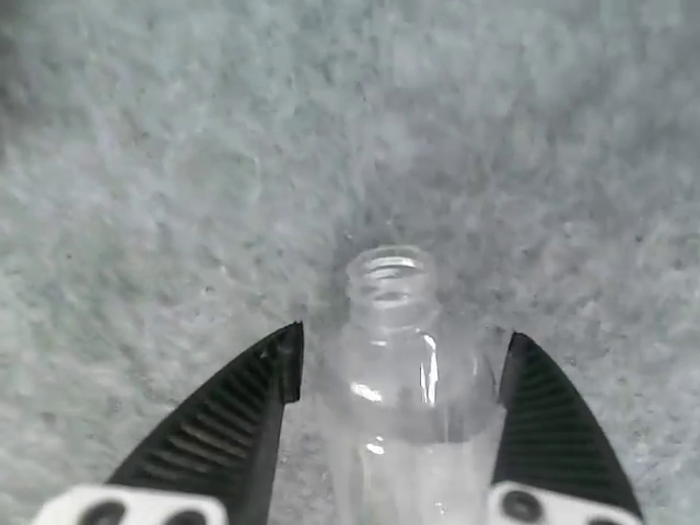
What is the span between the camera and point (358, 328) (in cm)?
13.1

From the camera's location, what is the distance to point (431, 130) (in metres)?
0.118

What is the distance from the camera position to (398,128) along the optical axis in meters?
0.118

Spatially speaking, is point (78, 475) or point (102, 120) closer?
point (102, 120)

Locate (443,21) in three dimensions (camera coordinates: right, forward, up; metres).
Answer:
(0.019, 0.111, 0.054)

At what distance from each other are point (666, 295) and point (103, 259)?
5.96 inches

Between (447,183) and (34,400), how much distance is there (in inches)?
5.49

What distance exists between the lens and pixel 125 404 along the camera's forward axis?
0.151 metres

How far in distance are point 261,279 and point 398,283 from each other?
37 mm

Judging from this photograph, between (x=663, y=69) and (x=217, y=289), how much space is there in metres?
0.122

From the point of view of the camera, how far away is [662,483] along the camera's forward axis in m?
0.161

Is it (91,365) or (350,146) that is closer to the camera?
(350,146)

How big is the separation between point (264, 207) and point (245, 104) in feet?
0.082

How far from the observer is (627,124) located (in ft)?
0.384

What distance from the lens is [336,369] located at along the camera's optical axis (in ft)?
0.446

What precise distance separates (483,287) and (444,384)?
28mm

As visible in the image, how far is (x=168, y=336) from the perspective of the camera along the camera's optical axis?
141 millimetres

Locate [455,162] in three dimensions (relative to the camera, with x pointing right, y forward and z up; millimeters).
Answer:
(23, 121, 25)

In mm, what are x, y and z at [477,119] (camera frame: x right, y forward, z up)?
(28, 117, 34)

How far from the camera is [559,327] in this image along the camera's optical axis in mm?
138

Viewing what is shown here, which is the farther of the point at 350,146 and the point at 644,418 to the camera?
the point at 644,418
